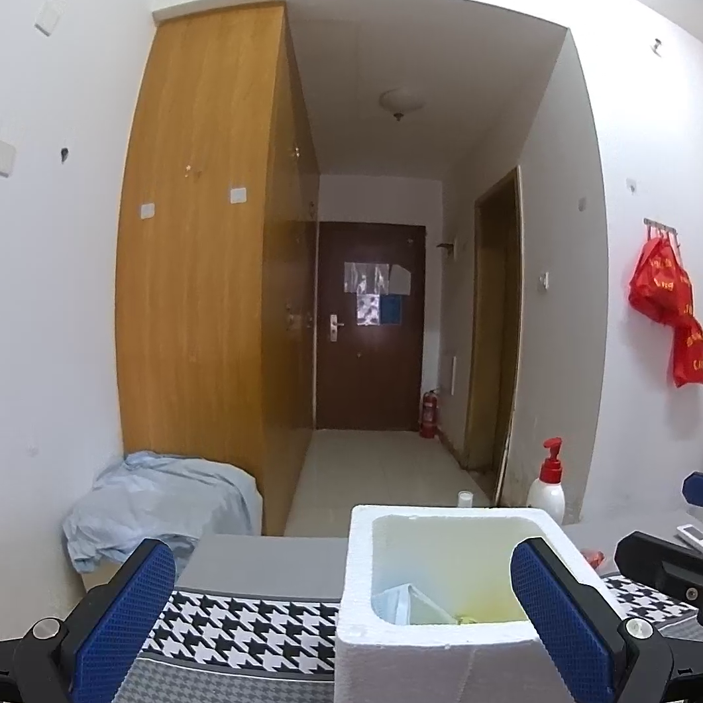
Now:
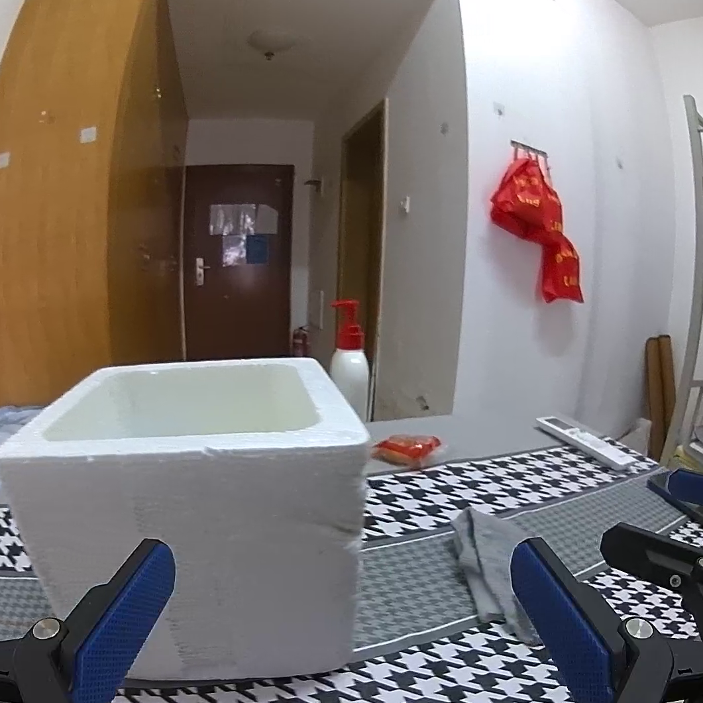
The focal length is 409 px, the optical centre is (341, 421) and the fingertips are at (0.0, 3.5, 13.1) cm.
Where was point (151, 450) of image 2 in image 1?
[495, 639]
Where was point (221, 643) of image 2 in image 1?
out of view
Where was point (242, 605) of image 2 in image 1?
out of view
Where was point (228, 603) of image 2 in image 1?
out of view
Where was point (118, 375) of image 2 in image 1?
[382, 517]
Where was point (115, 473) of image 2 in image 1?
[463, 656]
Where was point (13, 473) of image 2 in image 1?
[362, 655]
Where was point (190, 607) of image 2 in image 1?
out of view
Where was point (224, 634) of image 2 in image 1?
out of view
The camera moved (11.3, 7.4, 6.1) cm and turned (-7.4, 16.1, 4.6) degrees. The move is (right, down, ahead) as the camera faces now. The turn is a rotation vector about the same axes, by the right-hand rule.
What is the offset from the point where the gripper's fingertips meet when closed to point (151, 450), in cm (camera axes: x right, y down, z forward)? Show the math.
Same point in image 1: (495, 639)
Lens distortion: too large to triangulate
Depth by eye ≈ 15.3 cm
Right of the camera ≈ -7.7 cm
Down from the camera ≈ 1.2 cm
From the fingertips = (right, down, depth) − fingertips = (-7.7, 1.2, 15.3) − (0.0, 3.5, 13.1) = (-7.7, -2.3, 2.2) cm
Between the fingers? no
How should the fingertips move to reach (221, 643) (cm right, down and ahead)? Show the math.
Same point in image 1: out of view, so can't triangulate
Depth by eye ≈ 19.6 cm
Right of the camera ≈ -6.7 cm
Down from the camera ≈ 12.3 cm
From the fingertips = (right, down, depth) − fingertips = (-6.7, 12.3, 19.6) − (0.0, 3.5, 13.1) = (-6.7, 8.8, 6.5) cm
Between the fingers? no
